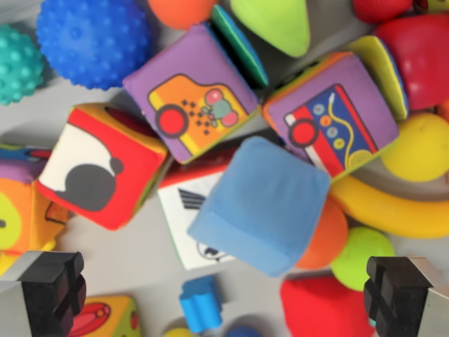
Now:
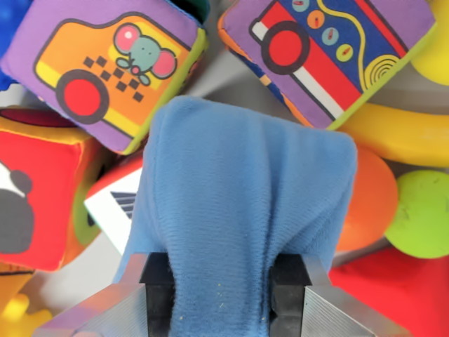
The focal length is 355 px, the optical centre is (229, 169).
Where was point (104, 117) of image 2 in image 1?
[180, 138]
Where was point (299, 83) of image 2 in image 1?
[307, 155]
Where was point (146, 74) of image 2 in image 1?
[216, 120]
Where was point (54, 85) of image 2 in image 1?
[157, 108]
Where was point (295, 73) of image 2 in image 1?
[305, 148]
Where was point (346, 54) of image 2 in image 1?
[339, 144]
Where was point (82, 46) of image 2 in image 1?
[184, 92]
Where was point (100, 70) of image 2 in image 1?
[190, 109]
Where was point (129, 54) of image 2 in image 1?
[211, 106]
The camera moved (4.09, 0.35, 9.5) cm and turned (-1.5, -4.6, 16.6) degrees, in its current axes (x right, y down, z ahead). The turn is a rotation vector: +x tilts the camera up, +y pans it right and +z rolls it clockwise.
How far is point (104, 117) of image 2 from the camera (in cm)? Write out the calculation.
In image 1: (180, 138)
Lens distortion: small
Corrected for the turn = (180, 138) rotated by (1.5, 4.6, -16.6) degrees = (200, 140)
Shift in x = 200 - 104 = 96 px
Pixels from centre = 200 - 229 = -29 px
Depth = (focal length * move right - pixels from centre * move ahead) / shift = (355 * 4.09 - (-29) * 9.5) / 96 = (1451.95 - (-275.5)) / 96 = 1727.45 / 96 = 18.0 cm
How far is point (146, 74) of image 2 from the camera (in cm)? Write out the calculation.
In image 1: (216, 120)
Lens distortion: small
Corrected for the turn = (216, 120) rotated by (1.5, 4.6, -16.6) degrees = (229, 112)
Shift in x = 229 - 146 = 83 px
Pixels from centre = 229 - 229 = 0 px
Depth = (focal length * move right - pixels from centre * move ahead) / shift = (355 * 4.09 - 0 * 9.5) / 83 = (1451.95 - 0) / 83 = 1451.95 / 83 = 17.5 cm
